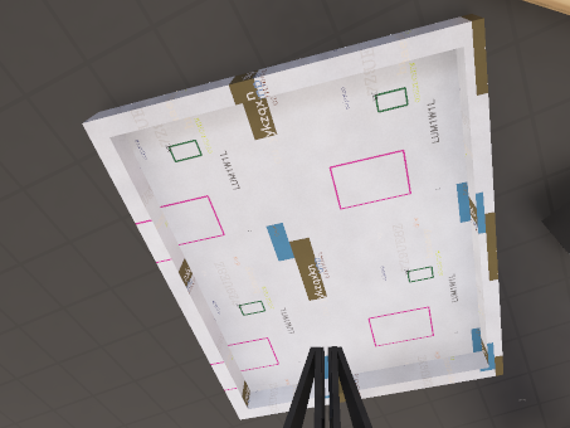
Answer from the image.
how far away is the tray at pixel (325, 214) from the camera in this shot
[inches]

8.1 inches

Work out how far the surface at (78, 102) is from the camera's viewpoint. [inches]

7.7 inches

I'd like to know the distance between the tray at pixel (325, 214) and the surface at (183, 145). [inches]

2.7 inches

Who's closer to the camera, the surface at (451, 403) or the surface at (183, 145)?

the surface at (183, 145)

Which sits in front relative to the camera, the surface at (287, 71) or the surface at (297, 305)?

the surface at (287, 71)

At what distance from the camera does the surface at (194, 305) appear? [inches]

8.7 inches

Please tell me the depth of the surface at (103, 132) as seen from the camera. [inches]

7.2 inches

